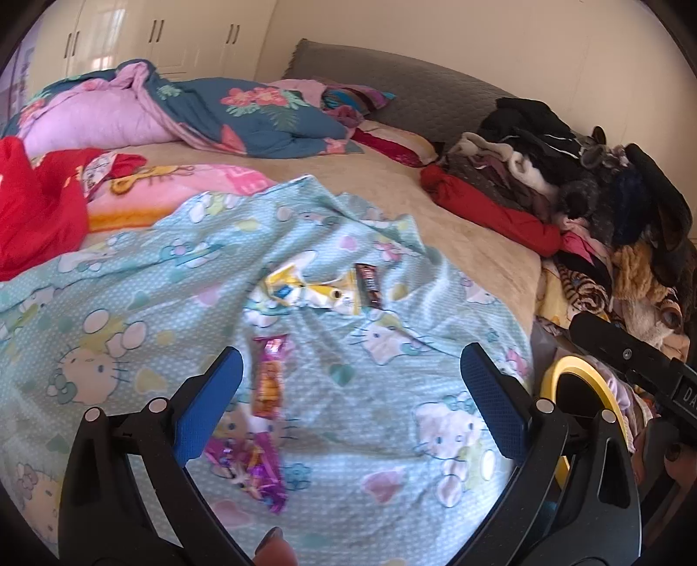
Query: distance camera the purple wrapper seen at [253, 470]
(A) 2.7 in (B) 5.7 in
Result: (B) 5.7 in
Query: What's the z-distance of the pale blue cartoon-cat sheet seen at [153, 314] from the camera?
(A) 18.1 in (B) 8.8 in (C) 4.3 in
Result: (B) 8.8 in
Query: Tell me the distance between the camera and the dark brown wrapper seen at [368, 285].
(A) 21.6 in (B) 13.7 in (C) 8.6 in (D) 34.0 in
Result: (B) 13.7 in
